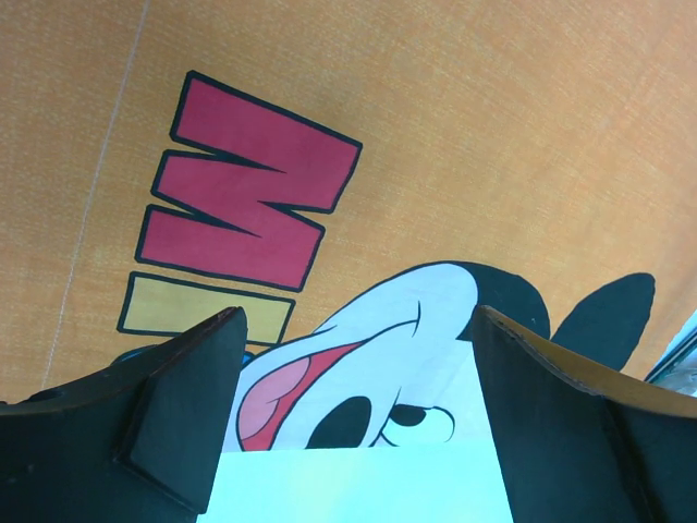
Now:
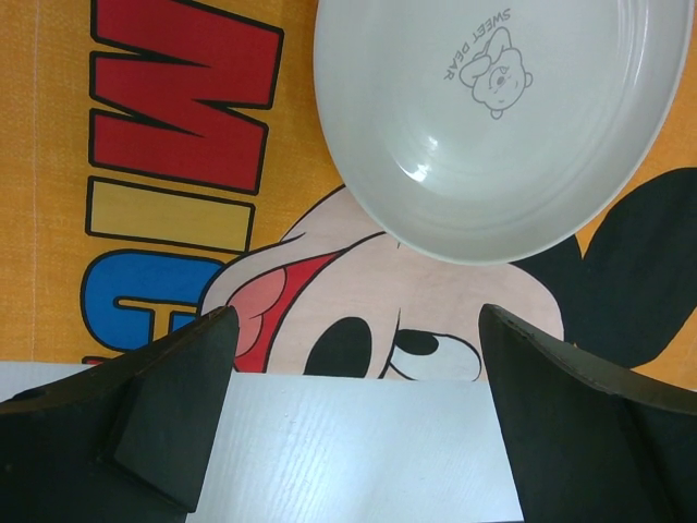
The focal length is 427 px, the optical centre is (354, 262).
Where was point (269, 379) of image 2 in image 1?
[272, 454]
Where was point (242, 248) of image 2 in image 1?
[274, 341]
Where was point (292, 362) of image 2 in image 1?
[296, 439]
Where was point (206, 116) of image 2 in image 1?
[268, 218]
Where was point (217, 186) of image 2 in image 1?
[263, 284]
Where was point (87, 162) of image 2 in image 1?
[133, 258]
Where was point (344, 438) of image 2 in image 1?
[326, 499]
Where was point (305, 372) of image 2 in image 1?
[307, 446]
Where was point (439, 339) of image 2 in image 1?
[427, 412]
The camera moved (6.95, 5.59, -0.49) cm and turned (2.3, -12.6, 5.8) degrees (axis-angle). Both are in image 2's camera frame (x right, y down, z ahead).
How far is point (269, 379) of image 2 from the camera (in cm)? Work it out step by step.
In image 1: (272, 454)
Lens distortion: small
Without the rotation = (272, 454) rotated by (-2.3, 12.6, -5.8) degrees = (387, 475)
Shift in x = 387 - 269 = 118 px
Pixels from centre = 387 - 354 = 33 px
Depth = (focal length * move right - pixels from centre * move ahead) / shift = (427 * 6.95 - 33 * (-0.49)) / 118 = (2967.65 - (-16.17)) / 118 = 2983.82 / 118 = 25.3 cm
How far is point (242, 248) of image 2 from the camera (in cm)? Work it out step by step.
In image 1: (274, 341)
Lens distortion: small
Without the rotation = (274, 341) rotated by (-2.3, 12.6, -5.8) degrees = (378, 361)
Shift in x = 378 - 242 = 136 px
Pixels from centre = 378 - 354 = 24 px
Depth = (focal length * move right - pixels from centre * move ahead) / shift = (427 * 6.95 - 24 * (-0.49)) / 136 = (2967.65 - (-11.76)) / 136 = 2979.41 / 136 = 21.9 cm
